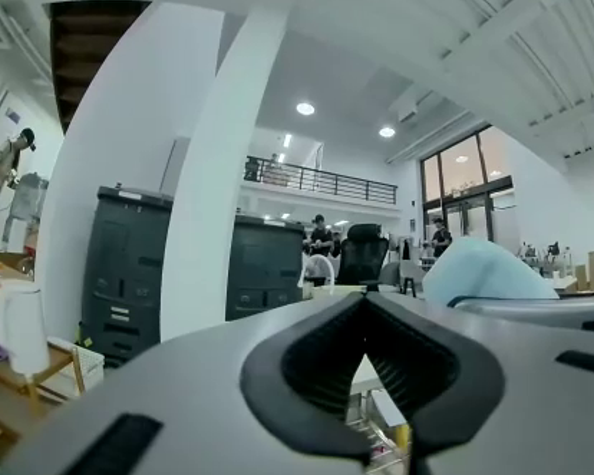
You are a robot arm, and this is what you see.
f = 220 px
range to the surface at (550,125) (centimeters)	121
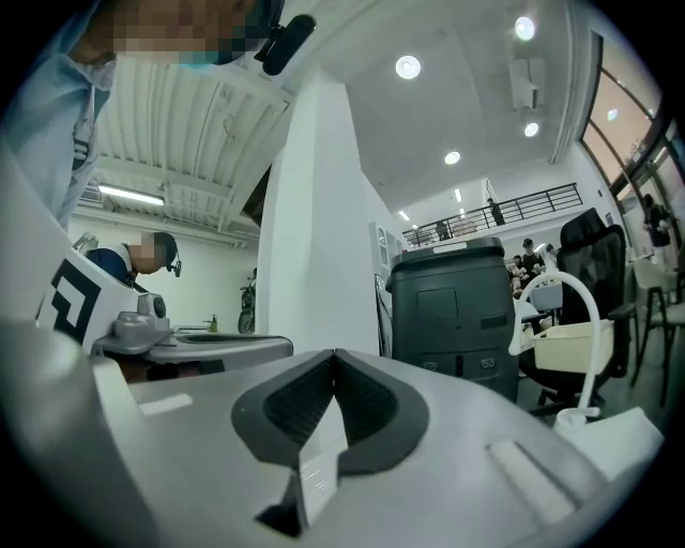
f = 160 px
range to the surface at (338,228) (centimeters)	39
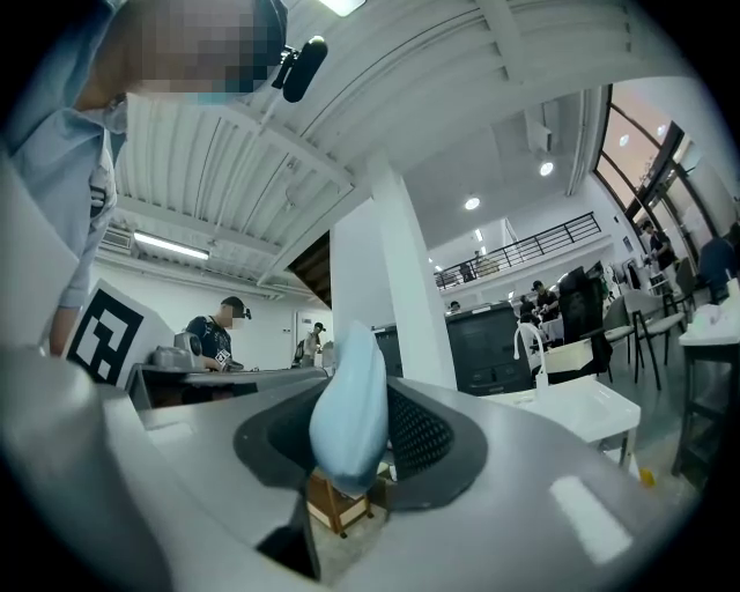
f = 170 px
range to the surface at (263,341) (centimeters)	327
